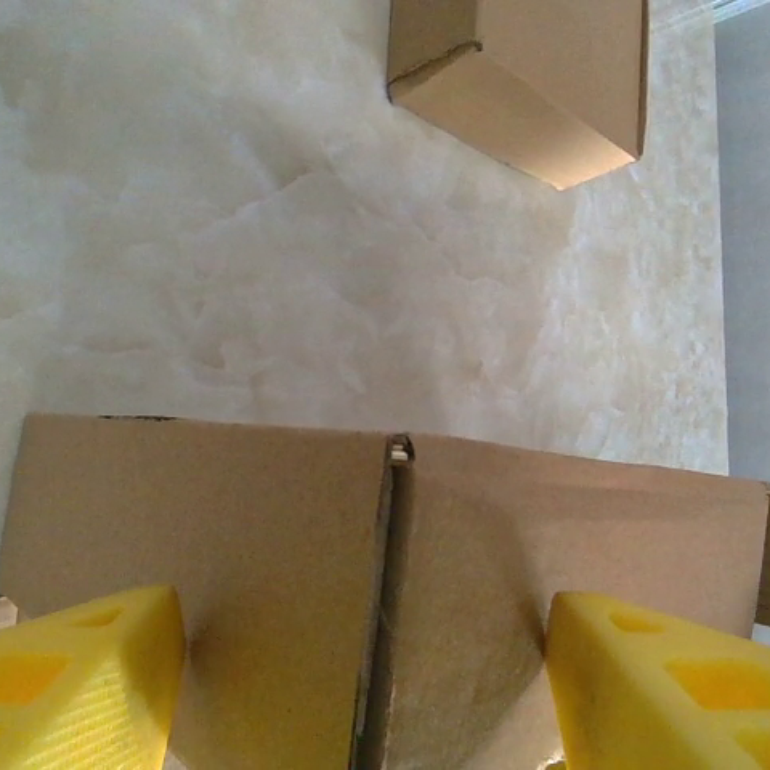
How far does the hand need to go straight ahead to be even with the box at column 539, row 84 in metres? Round it.
0.24
does the tool need to go right to center on the box at column 539, row 84
(yes/no)
Yes
Find the gripper-frame vertical offset from the pointing axis to the box at column 539, row 84. Use metres. Round it. Count down as positive.
-0.07
